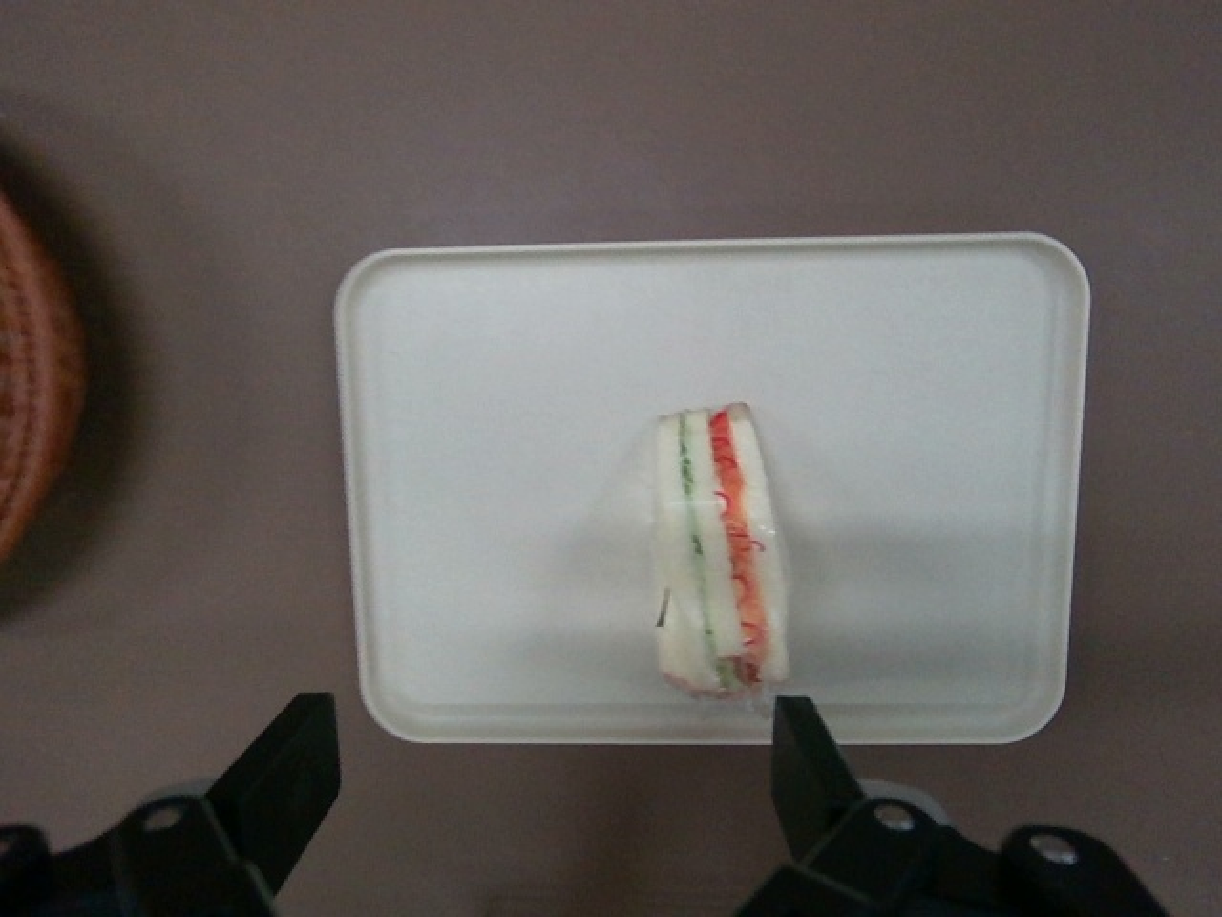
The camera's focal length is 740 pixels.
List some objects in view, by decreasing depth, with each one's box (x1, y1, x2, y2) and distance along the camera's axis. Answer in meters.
white tray: [336, 233, 1088, 743]; 0.373 m
brown wicker basket: [0, 193, 86, 562]; 0.342 m
wrapped sandwich: [655, 403, 789, 697]; 0.340 m

